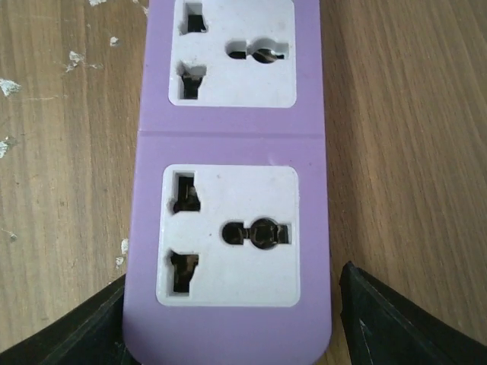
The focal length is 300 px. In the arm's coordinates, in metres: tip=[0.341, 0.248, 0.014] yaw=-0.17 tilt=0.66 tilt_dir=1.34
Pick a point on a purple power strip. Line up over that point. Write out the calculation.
Purple power strip: at (173, 334)
Where the gripper would land: (246, 285)
Gap right in the image ≈ -0.018 m
Gap up in the image ≈ -0.007 m
Image right, in the arm's axes = (cos(yaw), sin(yaw)) = (cos(-0.17), sin(-0.17)) = (0.986, -0.169)
Image up, in the arm's axes = (-sin(yaw), cos(yaw)) = (0.169, 0.986)
Move = gap right × image right + gap up × image up = -0.018 × (0.986, -0.169) + (-0.007) × (0.169, 0.986) = (-0.019, -0.004) m
Goal = tip + move = (0.341, 0.248) + (-0.019, -0.004) = (0.322, 0.244) m
Distance to move = √((-0.019)² + (-0.004)²) = 0.019 m
Lined up already (within 0.02 m)? 0.019 < 0.02, so yes
